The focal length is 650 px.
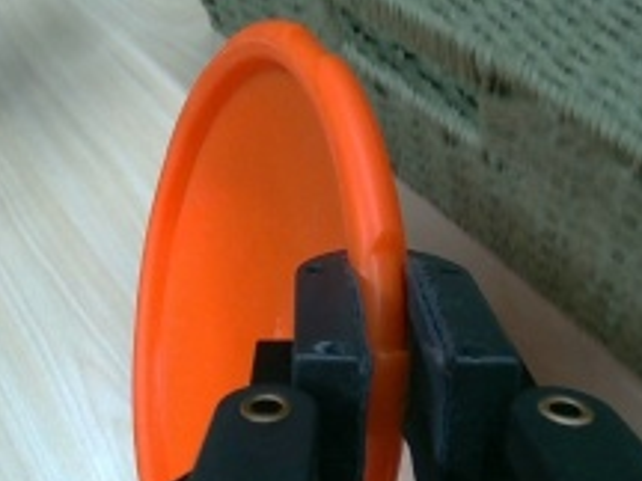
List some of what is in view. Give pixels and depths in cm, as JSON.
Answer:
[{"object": "plate", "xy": [257, 268], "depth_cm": 20.7}]

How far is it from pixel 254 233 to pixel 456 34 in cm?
8.9

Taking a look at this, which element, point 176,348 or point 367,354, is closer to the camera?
point 367,354

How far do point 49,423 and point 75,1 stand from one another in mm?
307

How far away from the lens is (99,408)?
0.308 m

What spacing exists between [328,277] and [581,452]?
4.4cm

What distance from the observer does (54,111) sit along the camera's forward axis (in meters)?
0.415

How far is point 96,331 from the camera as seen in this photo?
12.94 inches

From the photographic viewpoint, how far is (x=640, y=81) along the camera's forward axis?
318mm

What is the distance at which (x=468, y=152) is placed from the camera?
0.248 m

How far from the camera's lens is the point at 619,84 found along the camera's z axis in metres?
0.320

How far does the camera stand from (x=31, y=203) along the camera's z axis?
38.2cm

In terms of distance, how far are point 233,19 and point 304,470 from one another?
0.353 metres

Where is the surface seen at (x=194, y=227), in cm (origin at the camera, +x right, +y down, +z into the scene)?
(-4.5, -0.5, 23.2)

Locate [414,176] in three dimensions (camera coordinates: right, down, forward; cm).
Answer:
(4.5, -3.0, 31.2)

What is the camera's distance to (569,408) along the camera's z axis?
70 millimetres

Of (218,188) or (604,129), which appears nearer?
(604,129)

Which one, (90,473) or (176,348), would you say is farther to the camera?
(90,473)
